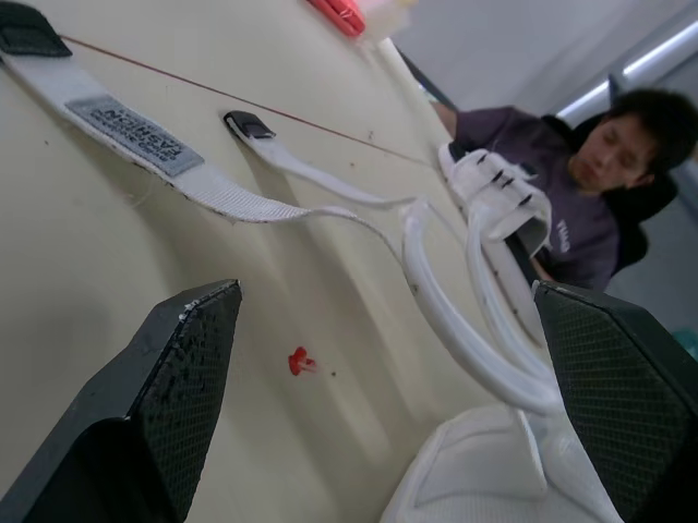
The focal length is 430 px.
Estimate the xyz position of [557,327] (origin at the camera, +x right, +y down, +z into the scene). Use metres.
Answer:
(0.045, 0.014, 0.093)

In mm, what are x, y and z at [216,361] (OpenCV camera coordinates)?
(-26, 19, 84)

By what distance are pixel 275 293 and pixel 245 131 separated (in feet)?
0.28

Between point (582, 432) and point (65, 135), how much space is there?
15.3cm

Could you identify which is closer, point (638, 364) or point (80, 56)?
point (638, 364)

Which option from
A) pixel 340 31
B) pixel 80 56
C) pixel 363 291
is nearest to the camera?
pixel 80 56

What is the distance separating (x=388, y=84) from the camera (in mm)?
562

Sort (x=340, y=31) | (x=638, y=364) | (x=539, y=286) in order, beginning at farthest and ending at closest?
(x=340, y=31)
(x=539, y=286)
(x=638, y=364)

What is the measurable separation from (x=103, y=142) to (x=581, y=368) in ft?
0.47

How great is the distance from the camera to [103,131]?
12.9 cm

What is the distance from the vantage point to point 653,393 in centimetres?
6.3

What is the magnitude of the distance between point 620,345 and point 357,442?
0.11m

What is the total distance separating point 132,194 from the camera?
0.13 metres

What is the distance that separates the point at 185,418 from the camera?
2.73 inches

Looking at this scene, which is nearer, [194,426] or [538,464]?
[194,426]

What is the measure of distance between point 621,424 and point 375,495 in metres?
0.10

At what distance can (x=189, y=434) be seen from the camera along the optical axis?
7.0 cm

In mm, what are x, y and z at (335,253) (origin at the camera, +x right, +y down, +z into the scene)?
(-7, -5, 210)

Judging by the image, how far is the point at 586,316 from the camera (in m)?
0.08

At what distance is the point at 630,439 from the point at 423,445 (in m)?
0.11

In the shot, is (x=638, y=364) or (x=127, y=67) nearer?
(x=638, y=364)

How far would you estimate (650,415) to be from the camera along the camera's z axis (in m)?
0.06

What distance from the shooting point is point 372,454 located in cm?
16.0
